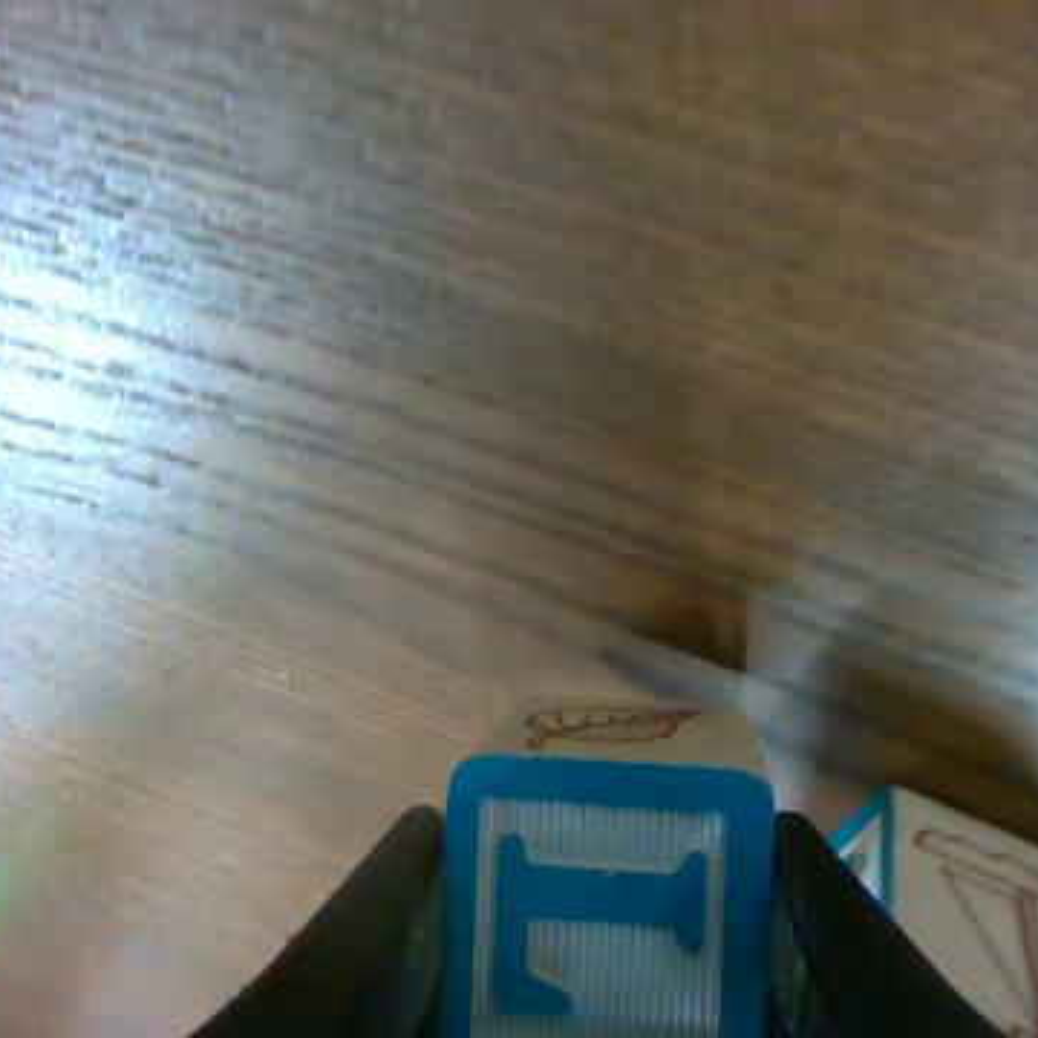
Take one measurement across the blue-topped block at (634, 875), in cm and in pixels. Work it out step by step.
True span: about 2.9 cm
Endpoints: (448, 875), (771, 875)
Span in pixels = 771 - 448 = 323 px
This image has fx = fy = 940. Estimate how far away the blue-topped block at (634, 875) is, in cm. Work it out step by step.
Distance = focal length * true span / span in pixels = 940 * 2.9 / 323 = 8.4 cm
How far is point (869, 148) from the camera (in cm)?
7.6
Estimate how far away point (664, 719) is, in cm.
10.2
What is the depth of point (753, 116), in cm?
7.7
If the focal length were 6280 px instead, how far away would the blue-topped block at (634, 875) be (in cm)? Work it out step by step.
Distance = focal length * true span / span in pixels = 6280 * 2.9 / 323 = 56.4 cm
